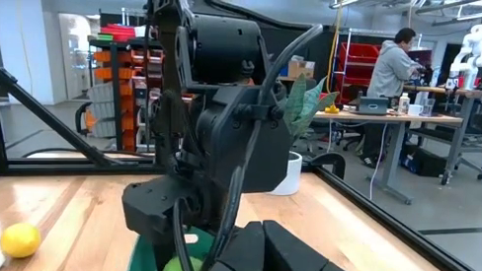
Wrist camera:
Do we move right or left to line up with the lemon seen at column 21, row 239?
Left
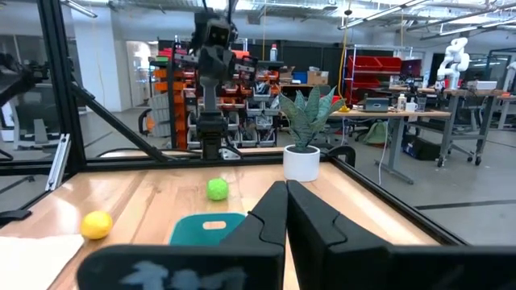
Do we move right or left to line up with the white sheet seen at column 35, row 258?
Left
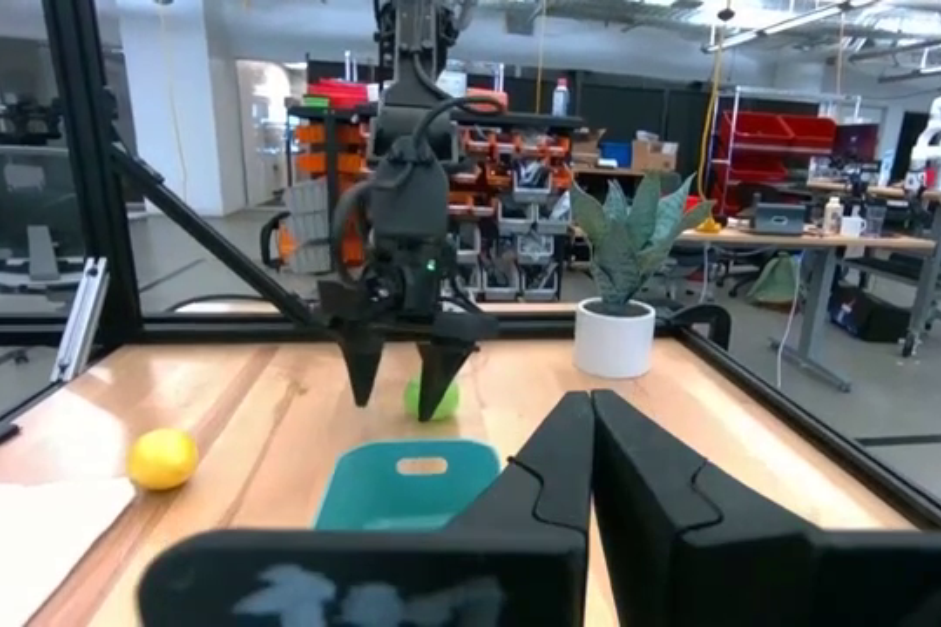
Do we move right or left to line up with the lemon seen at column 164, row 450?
Left
